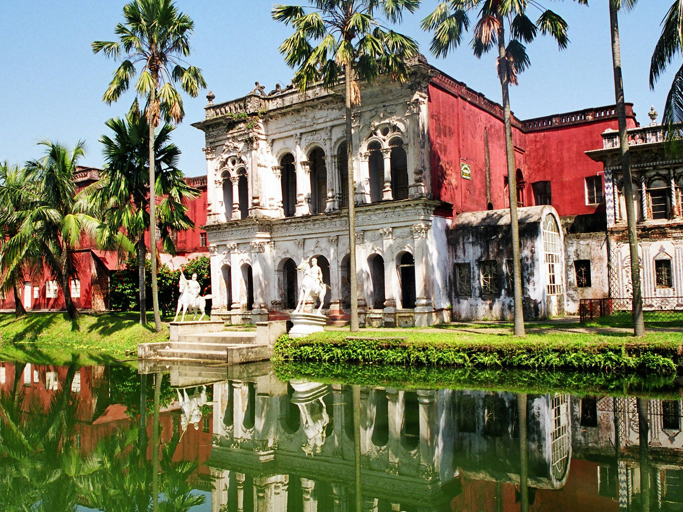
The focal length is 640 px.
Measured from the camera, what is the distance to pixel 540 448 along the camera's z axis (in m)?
8.49

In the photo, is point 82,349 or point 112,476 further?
point 82,349

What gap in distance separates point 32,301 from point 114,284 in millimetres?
7720

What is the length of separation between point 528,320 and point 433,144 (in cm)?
715

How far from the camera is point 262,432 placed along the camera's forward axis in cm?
993

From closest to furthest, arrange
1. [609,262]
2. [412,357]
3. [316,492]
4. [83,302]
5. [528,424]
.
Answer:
[316,492] → [528,424] → [412,357] → [609,262] → [83,302]

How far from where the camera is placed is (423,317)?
23.1 m

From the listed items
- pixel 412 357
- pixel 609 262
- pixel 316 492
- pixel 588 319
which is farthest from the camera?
pixel 609 262

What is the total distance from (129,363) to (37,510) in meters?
13.3

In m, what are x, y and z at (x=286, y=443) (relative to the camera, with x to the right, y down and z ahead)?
(-0.80, 2.70, 9.28)

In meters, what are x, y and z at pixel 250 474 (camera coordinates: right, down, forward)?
(-1.15, 2.75, 8.07)

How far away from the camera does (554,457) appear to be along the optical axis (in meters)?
8.11

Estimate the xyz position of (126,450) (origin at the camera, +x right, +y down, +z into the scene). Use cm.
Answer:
(-307, 277, 903)

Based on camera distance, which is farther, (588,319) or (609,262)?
(609,262)

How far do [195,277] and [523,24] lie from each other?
45.8ft

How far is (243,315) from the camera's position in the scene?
1093 inches

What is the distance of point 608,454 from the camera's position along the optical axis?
824 centimetres

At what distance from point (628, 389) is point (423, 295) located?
37.1ft

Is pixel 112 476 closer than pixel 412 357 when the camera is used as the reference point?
Yes

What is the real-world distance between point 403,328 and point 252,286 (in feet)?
32.4

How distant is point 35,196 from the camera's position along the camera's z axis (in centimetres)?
2749

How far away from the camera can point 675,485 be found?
711 centimetres

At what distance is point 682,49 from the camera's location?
11359mm
